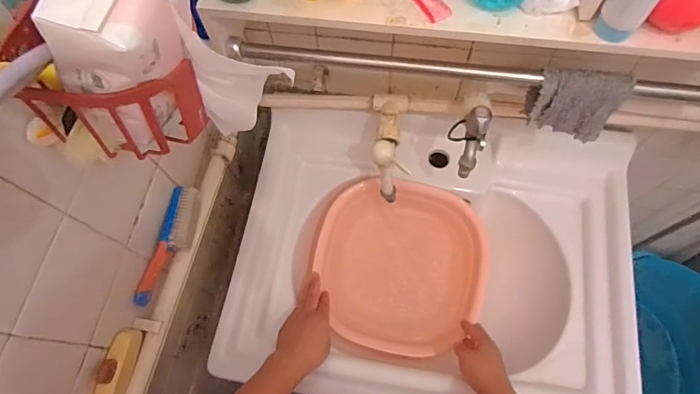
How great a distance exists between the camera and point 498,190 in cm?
73.5

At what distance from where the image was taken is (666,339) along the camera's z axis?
4.076 feet

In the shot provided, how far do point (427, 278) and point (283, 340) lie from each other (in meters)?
0.30

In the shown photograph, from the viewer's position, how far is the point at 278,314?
67.1 cm

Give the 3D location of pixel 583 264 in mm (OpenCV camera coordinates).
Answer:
(371, 108, 680)

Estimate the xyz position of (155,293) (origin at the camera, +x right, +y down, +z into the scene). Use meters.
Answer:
(-0.251, 0.124, 0.551)

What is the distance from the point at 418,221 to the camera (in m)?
0.79

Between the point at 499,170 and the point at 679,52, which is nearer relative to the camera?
the point at 679,52

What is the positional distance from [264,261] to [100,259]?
0.870 ft

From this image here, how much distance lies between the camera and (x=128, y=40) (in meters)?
0.24

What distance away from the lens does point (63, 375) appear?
0.43m

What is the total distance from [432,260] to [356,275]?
0.14m

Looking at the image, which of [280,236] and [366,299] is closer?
[280,236]

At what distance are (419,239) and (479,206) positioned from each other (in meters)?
0.12

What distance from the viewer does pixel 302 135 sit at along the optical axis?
770 millimetres

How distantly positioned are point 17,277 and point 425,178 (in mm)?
565

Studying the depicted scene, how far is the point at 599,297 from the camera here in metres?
0.65

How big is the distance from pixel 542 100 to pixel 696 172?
54.8cm

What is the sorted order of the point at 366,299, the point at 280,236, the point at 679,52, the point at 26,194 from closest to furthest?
the point at 26,194 < the point at 679,52 < the point at 280,236 < the point at 366,299

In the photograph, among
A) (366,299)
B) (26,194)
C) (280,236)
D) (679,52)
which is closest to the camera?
(26,194)

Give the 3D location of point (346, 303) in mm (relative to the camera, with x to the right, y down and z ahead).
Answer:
(-7, 195, 784)

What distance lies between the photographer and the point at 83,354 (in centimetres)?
45.2
